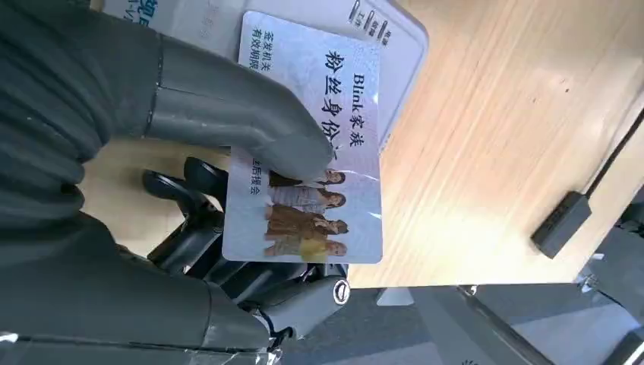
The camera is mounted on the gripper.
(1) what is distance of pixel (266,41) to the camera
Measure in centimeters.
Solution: 13.3 centimeters
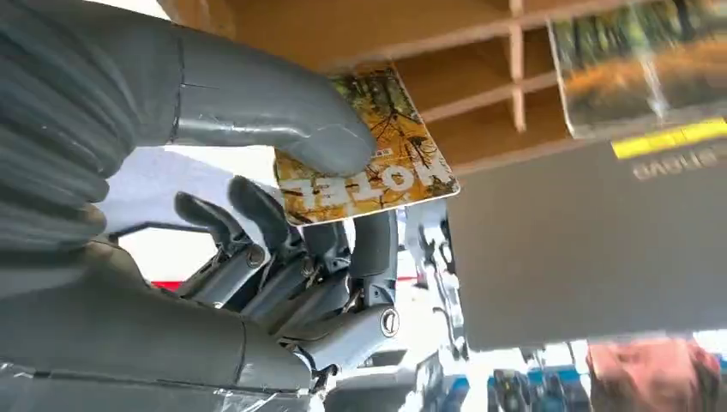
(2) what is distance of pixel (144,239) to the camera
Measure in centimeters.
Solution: 309.0 centimeters
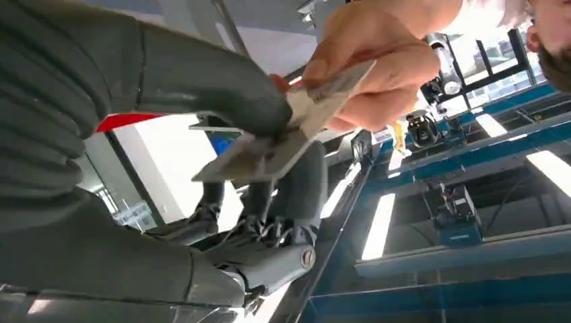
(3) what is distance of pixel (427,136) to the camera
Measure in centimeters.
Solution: 204.0 centimeters
